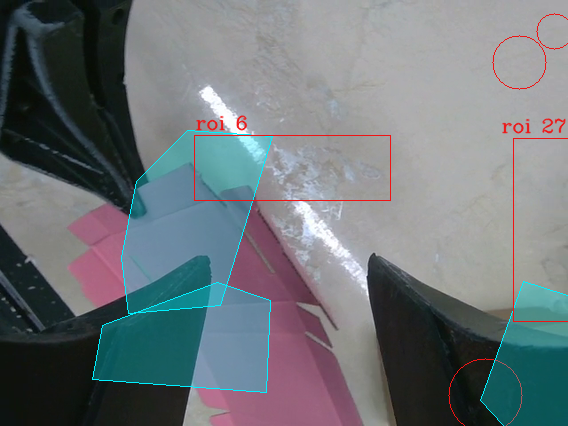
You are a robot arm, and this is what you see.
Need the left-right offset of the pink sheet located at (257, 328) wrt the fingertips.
20 millimeters to the left
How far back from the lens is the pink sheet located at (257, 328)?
224 millimeters
